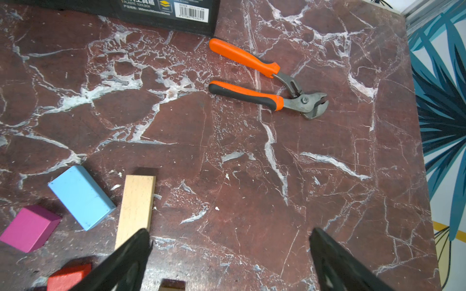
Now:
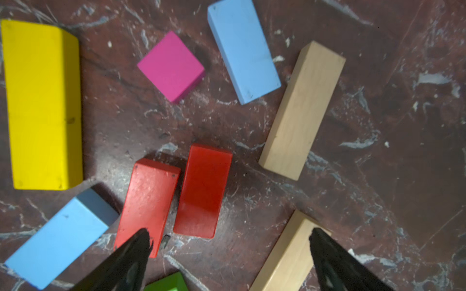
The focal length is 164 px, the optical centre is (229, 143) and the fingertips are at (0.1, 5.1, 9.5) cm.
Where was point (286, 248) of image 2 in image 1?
out of view
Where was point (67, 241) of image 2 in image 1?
out of view
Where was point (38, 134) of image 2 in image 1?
out of view
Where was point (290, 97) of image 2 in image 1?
[120, 213]
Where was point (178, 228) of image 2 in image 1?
out of view
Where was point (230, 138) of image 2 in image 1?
[91, 253]
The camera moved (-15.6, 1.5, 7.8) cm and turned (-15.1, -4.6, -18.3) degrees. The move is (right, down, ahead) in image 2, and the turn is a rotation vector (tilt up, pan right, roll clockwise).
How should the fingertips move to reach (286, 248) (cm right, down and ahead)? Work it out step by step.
Same point in image 1: out of view, so can't triangulate
Depth ~ 13.1 cm
Right of the camera ~ 4.6 cm
Down from the camera ~ 7.9 cm
Offset = (right, down, depth) - fingertips = (4.6, 7.9, 13.1) - (0.1, 5.1, 9.5) = (4.5, 2.8, 3.6) cm
If I closed now, would that point be between the fingertips? no
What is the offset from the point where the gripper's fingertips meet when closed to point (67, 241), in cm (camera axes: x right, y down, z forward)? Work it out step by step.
Same point in image 1: out of view, so can't triangulate
Depth ~ 10.8 cm
Right of the camera ~ -10.7 cm
Down from the camera ~ 6.1 cm
Offset = (right, down, depth) - fingertips = (-10.7, 6.1, 10.8) - (0.1, 5.1, 9.5) = (-10.8, 1.0, 1.3) cm
If I closed now, would that point be between the fingertips? no
